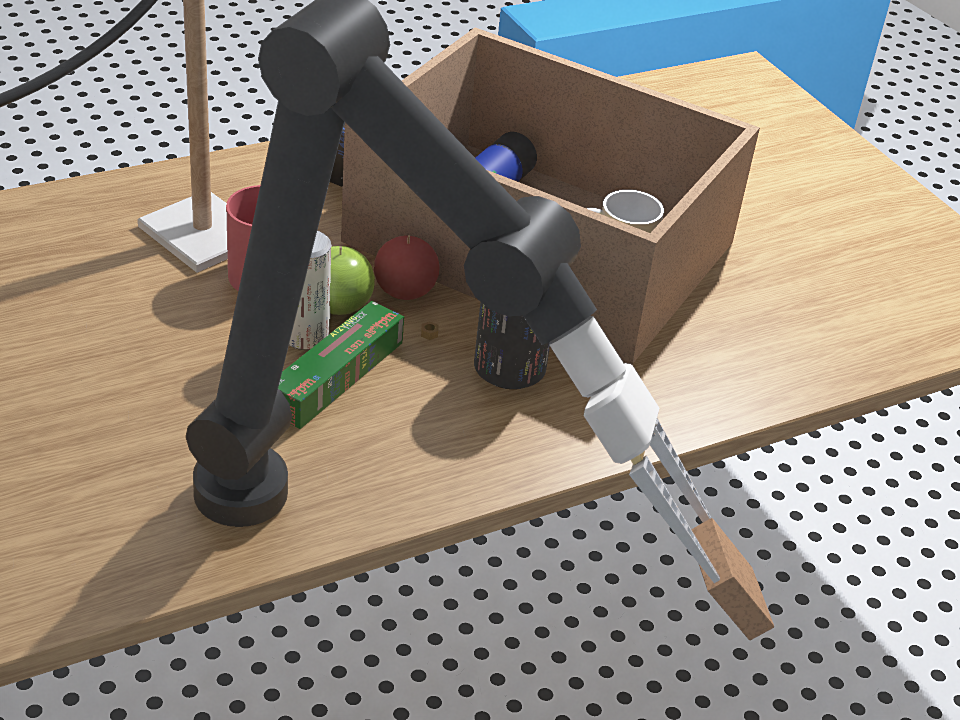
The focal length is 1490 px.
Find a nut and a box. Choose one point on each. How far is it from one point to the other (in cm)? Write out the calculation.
Nut: at (429, 330), depth ≈ 171.9 cm
Box: at (733, 581), depth ≈ 119.6 cm
Offset across the image ≈ 33.6 cm
Depth offset = 171.9 - 119.6 = 52.3 cm
Straight-line distance = sqrt(offset across the image^2 + depth offset^2) = sqrt(33.6^2 + 52.3^2) = 62.2 cm
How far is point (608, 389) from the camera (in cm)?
120.1
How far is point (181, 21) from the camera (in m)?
3.728
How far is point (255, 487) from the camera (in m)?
1.453
